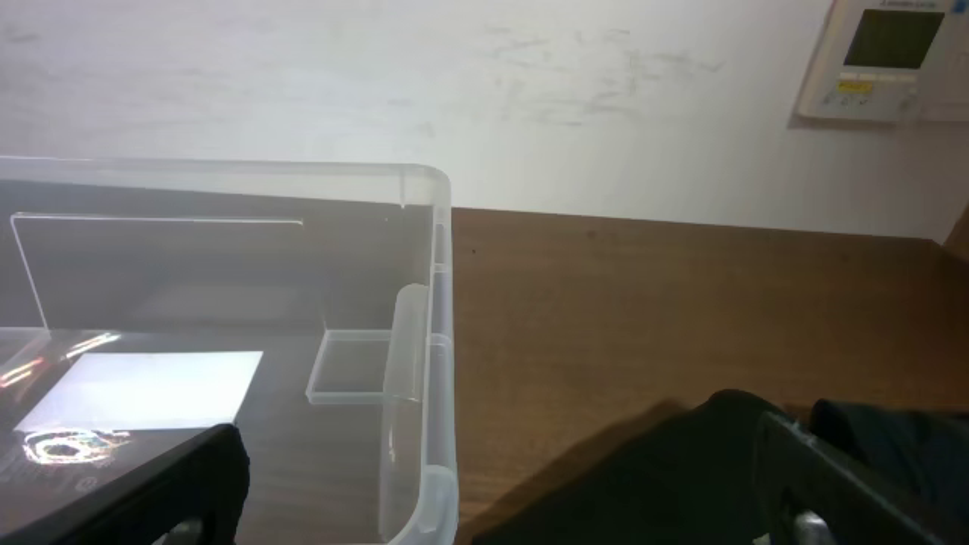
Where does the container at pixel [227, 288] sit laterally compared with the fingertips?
It comes to 0.190 m left.

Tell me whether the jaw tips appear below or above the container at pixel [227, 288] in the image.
In the image, the jaw tips are below the container at pixel [227, 288].

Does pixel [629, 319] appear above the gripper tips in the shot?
Yes.

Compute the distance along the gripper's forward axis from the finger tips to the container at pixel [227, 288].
About 0.254 m.

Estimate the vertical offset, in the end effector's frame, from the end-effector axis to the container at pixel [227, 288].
Shift 0.093 m down.

